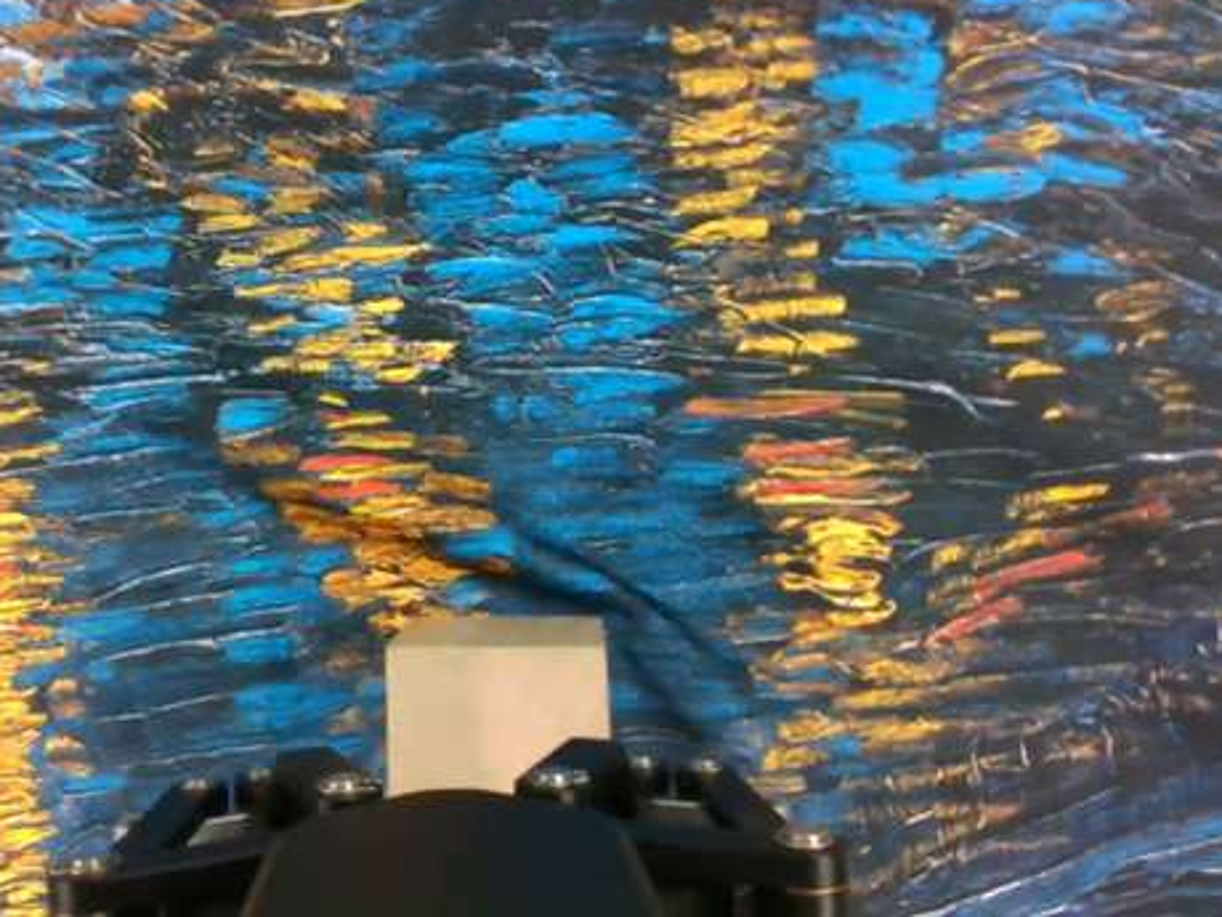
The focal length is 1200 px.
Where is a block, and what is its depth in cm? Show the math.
Position in the image: (495, 679)
Opposite edges: (389, 707), (607, 701)
Apparent size = sqrt((607 - 389)^2 + (707 - 701)^2) = 218 px
Actual size ≈ 5.8 cm
Distance = focal length * actual size / apparent size = 1200 * 5.8 / 218 = 31.9 cm
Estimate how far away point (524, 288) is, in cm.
38.1
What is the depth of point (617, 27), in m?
0.380
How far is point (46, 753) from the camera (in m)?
0.395
